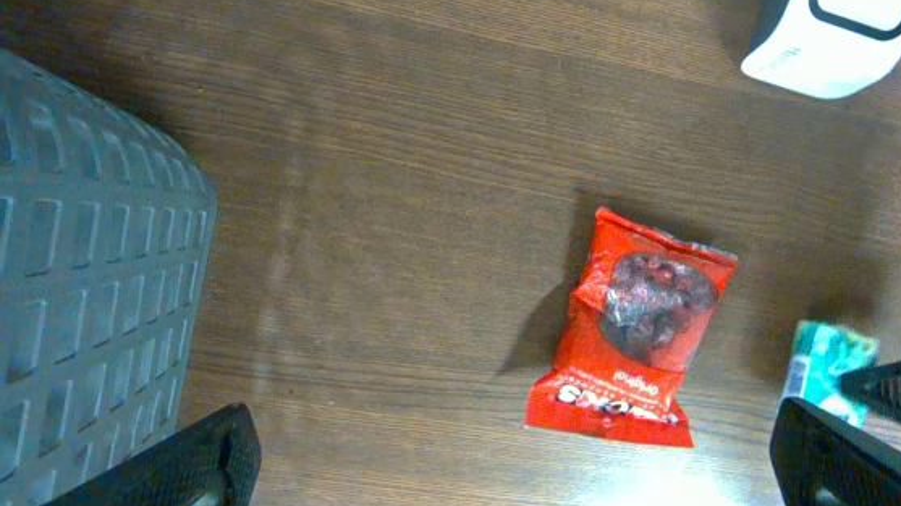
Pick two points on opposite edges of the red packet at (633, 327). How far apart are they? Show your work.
Real size: about 15.1 cm
Endpoints: (607, 439), (657, 231)
Size in pixels = sqrt((657 - 607)^2 + (439 - 231)^2) = 214 px
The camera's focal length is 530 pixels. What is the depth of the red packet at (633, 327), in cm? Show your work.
Distance = focal length * real size / size in pixels = 530 * 15.1 / 214 = 37.4 cm
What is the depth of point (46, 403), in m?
0.193
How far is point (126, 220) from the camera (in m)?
0.228
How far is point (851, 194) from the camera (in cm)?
41.4
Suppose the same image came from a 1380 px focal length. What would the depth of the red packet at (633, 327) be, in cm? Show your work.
Distance = focal length * real size / size in pixels = 1380 * 15.1 / 214 = 97.4 cm
